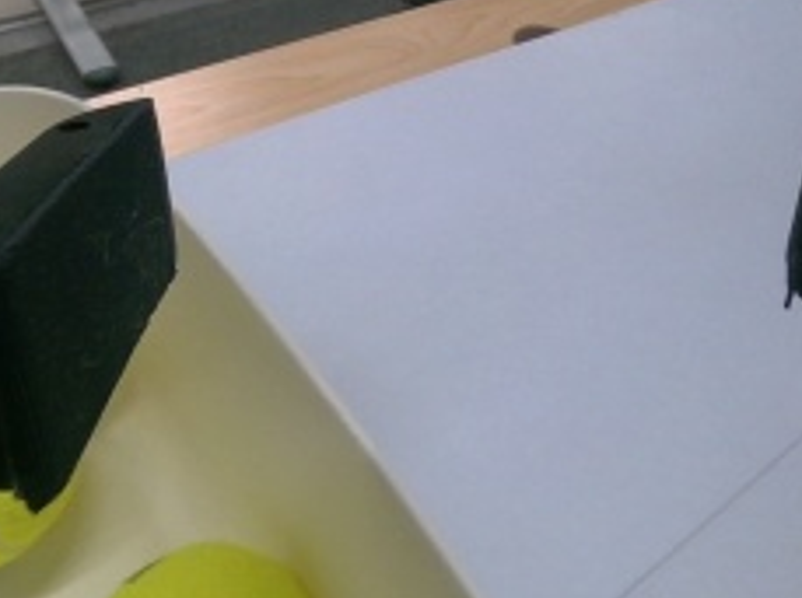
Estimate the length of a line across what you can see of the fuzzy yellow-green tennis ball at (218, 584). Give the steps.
Physical span ≈ 4.8 cm
Edges: (124, 584), (302, 584)
Span in pixels = 302 − 124 = 178 px
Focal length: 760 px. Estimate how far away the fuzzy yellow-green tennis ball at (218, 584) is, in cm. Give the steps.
Depth = focal length × physical span / span in pixels = 760 × 4.8 / 178 = 20.5 cm
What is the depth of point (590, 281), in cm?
37.9
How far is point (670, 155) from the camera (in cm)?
46.5
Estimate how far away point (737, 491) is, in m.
0.304
